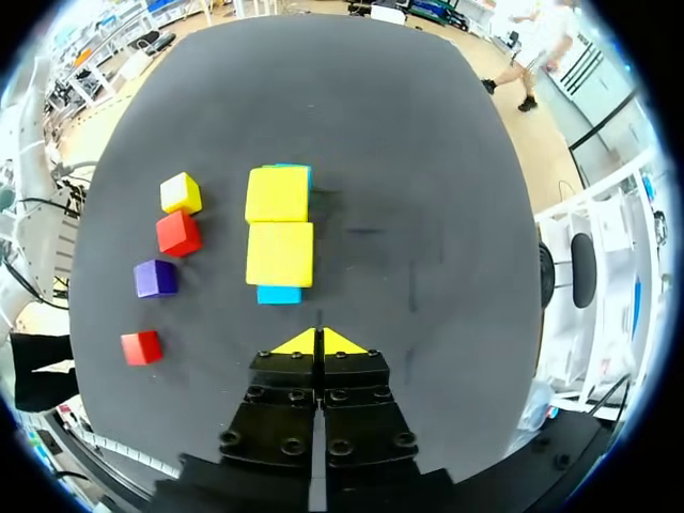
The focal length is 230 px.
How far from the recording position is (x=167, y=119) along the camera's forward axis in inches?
8.64

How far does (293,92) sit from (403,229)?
8.37 inches

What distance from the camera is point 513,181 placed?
0.225m

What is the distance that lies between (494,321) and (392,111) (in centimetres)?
27.1

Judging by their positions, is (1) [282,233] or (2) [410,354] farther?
(2) [410,354]

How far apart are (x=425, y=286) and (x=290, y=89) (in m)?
0.278

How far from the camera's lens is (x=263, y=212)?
0.106m

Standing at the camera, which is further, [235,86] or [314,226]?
[235,86]

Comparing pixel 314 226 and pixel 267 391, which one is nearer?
pixel 267 391

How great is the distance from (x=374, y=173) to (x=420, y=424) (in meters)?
0.263

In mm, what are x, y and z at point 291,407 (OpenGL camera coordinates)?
(-11, -51, -58)

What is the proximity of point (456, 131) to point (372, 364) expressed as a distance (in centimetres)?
29.6

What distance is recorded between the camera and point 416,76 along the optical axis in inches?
9.95

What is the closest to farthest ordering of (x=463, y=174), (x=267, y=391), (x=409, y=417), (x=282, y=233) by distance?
1. (x=267, y=391)
2. (x=282, y=233)
3. (x=409, y=417)
4. (x=463, y=174)

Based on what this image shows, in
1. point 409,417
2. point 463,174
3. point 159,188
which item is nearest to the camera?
point 409,417

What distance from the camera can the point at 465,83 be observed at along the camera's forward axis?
262mm

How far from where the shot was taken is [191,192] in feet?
0.588

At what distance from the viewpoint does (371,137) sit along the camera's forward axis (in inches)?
8.69

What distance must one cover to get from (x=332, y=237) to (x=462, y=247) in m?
0.133

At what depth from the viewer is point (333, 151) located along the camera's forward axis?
8.46 inches

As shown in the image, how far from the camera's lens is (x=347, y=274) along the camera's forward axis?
0.191 meters

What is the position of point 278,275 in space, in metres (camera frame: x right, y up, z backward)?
(-0.022, -0.012, -0.100)

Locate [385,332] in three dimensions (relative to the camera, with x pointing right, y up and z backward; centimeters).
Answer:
(5.0, -7.3, -18.2)
